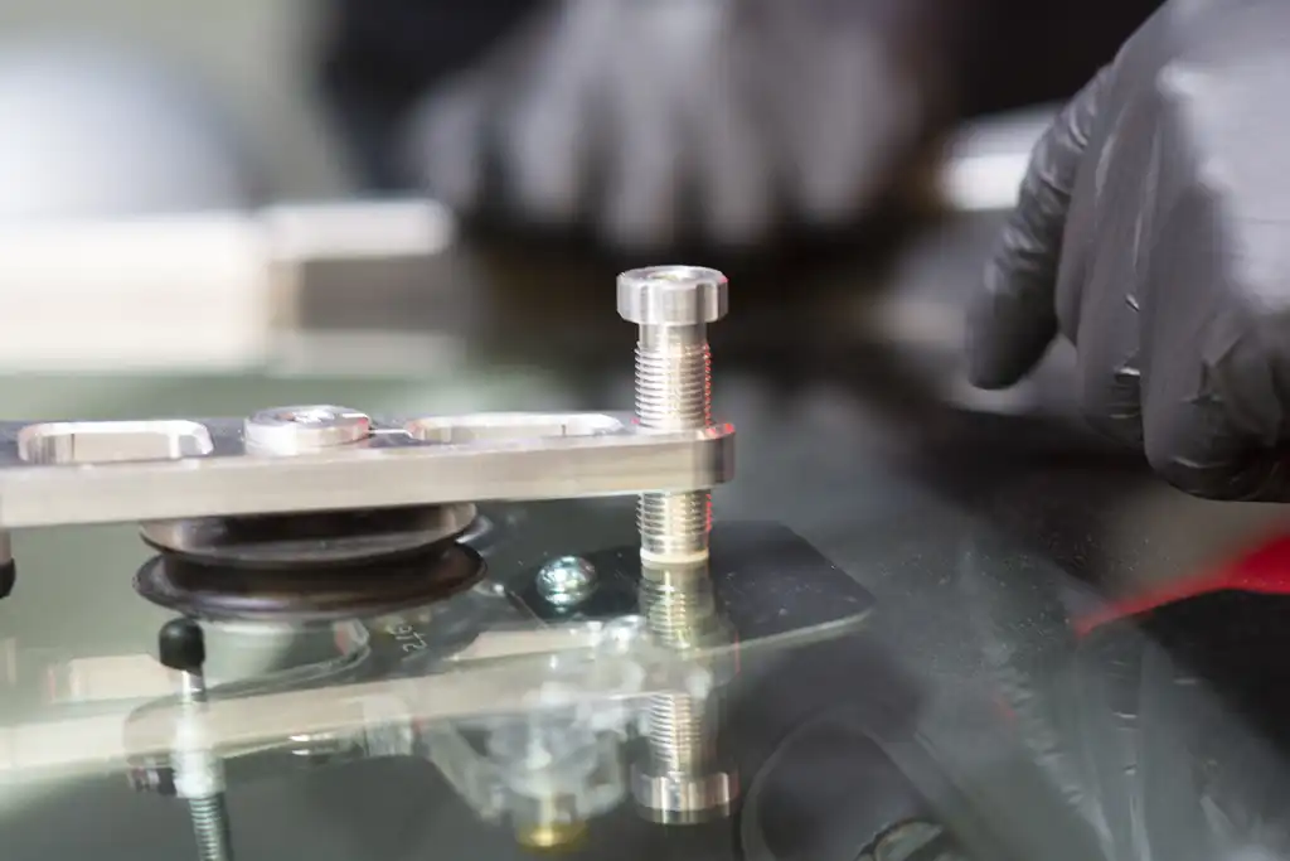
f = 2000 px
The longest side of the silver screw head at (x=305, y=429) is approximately 0.021 m.
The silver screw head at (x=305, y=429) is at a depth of 0.329 m.
